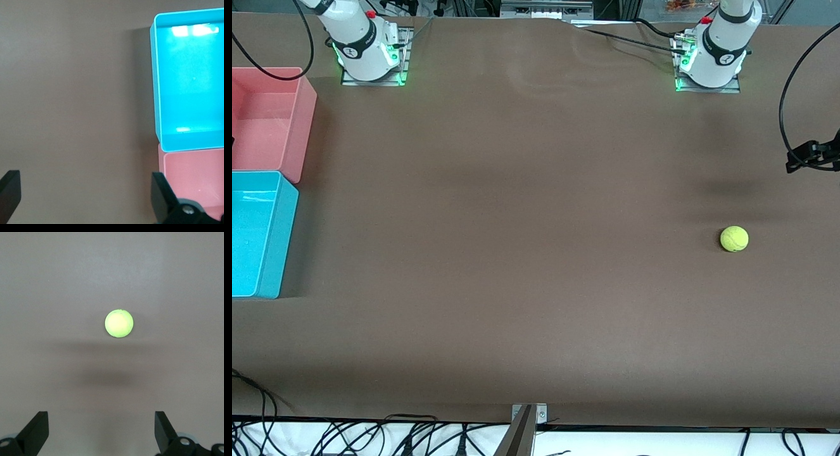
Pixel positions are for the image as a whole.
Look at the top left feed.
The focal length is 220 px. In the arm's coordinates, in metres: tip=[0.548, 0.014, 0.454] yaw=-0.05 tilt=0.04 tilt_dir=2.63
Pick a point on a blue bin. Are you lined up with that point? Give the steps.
Blue bin: pixel (156, 83)
Where the gripper would land: (102, 101)
Gap right in the image: about 0.134 m
Gap up in the image: about 0.048 m
Image right, in the arm's axes = (cos(yaw), sin(yaw)) = (cos(-0.05), sin(-0.05)) = (0.999, -0.050)
Image up, in the arm's axes = (-sin(yaw), cos(yaw)) = (0.050, 0.999)
Move = gap right * image right + gap up * image up = 0.134 * (0.999, -0.050) + 0.048 * (0.050, 0.999) = (0.136, 0.041) m
Target = tip + move = (0.548, 0.014) + (0.136, 0.041) = (0.684, 0.055) m
Distance to move = sqrt(0.136^2 + 0.041^2) = 0.142 m
Lined up (within 0.02 m)? 0.142 >= 0.02, so no
